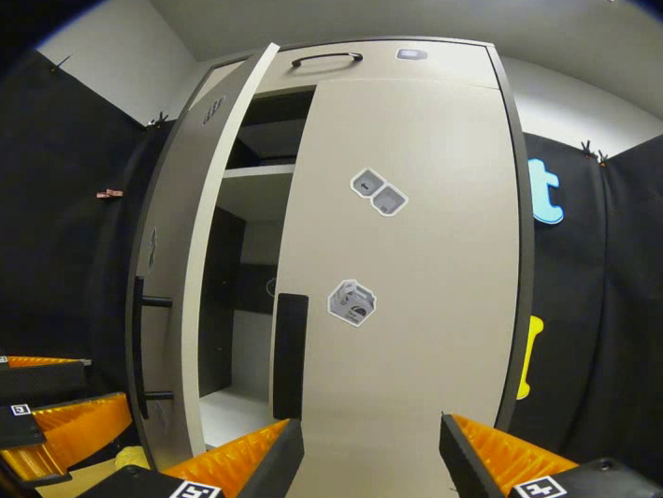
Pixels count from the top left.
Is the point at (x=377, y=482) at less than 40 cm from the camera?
Yep
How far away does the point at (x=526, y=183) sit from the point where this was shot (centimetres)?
Close to 25.6 cm.
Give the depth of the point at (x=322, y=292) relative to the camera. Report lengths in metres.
Estimated at 0.270 m.
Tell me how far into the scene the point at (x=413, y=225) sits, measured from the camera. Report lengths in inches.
Roughly 10.5 in from the viewpoint.
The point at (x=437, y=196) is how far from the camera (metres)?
Close to 0.269 m.
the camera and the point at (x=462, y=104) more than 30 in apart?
Nope
